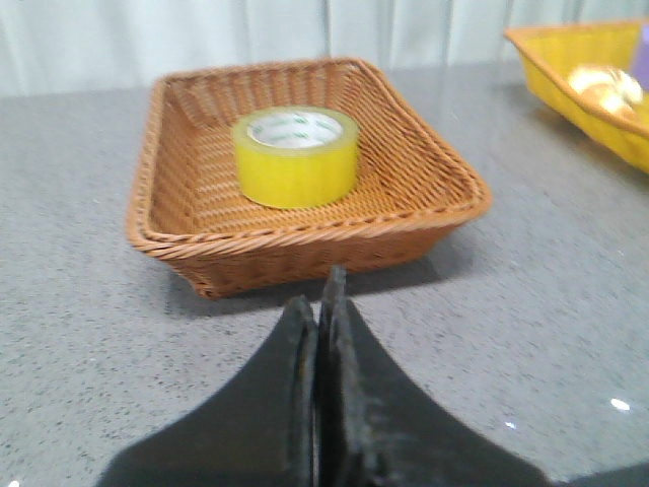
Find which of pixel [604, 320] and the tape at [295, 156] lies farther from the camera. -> The tape at [295, 156]
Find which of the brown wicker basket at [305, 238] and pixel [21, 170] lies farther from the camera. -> Pixel [21, 170]
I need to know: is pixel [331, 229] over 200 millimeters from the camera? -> Yes
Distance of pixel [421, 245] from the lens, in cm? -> 34.5 centimeters
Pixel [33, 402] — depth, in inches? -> 11.1 inches
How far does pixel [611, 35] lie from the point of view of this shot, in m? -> 0.657 meters
